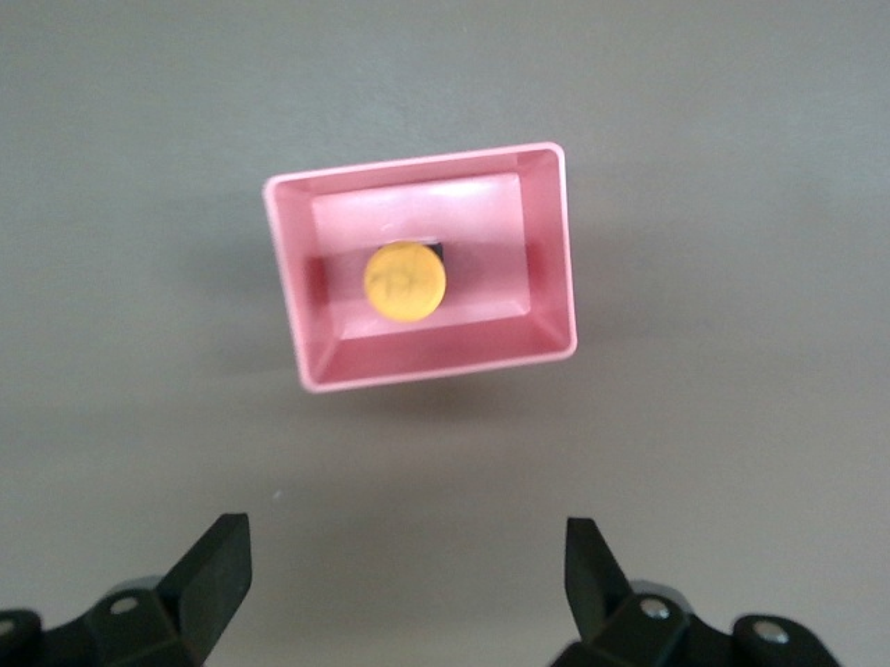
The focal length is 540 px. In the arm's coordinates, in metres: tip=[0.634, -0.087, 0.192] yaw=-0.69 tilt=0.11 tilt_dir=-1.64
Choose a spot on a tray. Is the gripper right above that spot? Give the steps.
Tray: pixel (549, 249)
Going straight down, the gripper lands at: (409, 364)
Error right in the picture ≈ 0.081 m
Error up in the picture ≈ 0.077 m
Picture right, in the arm's axes = (cos(yaw), sin(yaw)) = (cos(-0.69), sin(-0.69)) = (0.771, -0.637)
Picture up, in the arm's axes = (-sin(yaw), cos(yaw)) = (0.637, 0.771)
Move = error right × picture right + error up × picture up = 0.081 × (0.771, -0.637) + 0.077 × (0.637, 0.771) = (0.112, 0.008) m
Goal = tip + move = (0.634, -0.087) + (0.112, 0.008) = (0.746, -0.079) m
Length of the move = √(0.112² + 0.008²) = 0.112 m
Lined up (within 0.02 m)? 0.112 ≥ 0.02, so no
